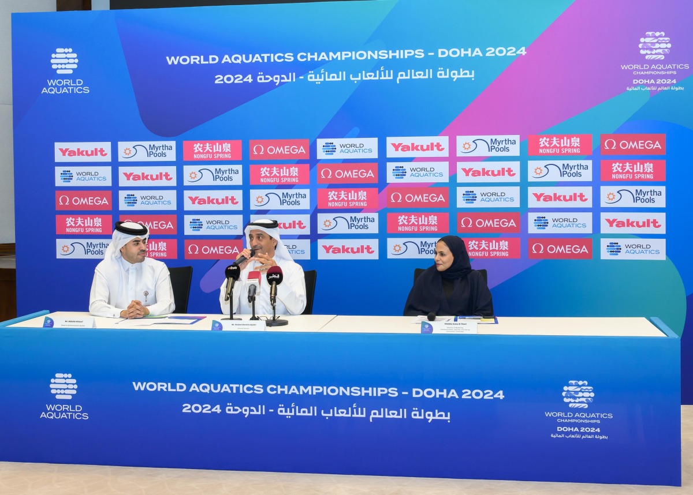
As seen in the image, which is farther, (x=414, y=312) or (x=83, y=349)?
(x=414, y=312)

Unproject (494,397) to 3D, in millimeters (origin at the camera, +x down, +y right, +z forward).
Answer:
(699, 685, 3383)

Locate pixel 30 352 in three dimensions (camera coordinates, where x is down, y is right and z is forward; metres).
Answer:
(0.53, -1.59, 3.66)

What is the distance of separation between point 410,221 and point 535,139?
3.41 feet

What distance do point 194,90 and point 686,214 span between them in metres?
3.60

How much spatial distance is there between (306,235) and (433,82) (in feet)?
4.70

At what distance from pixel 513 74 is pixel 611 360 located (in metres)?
2.47

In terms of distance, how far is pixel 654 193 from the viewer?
5.00 m

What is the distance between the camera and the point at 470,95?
16.8ft

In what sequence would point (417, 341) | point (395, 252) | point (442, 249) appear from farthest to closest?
point (395, 252) > point (442, 249) > point (417, 341)

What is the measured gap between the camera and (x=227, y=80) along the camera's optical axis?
17.6ft

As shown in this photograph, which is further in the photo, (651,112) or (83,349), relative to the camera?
(651,112)

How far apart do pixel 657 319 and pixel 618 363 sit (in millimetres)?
553

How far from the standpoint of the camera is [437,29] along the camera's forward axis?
5.14 meters

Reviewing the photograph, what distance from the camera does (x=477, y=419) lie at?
11.1 feet

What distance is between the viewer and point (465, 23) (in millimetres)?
5102

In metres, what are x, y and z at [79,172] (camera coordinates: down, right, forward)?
(-0.57, -2.03, 5.56)

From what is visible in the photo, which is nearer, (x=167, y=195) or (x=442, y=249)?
(x=442, y=249)

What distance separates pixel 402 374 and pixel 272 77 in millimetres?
2753

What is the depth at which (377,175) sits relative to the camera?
17.3 ft

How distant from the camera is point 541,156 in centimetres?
510

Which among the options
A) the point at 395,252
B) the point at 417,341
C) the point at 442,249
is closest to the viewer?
the point at 417,341

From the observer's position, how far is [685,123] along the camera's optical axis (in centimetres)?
493
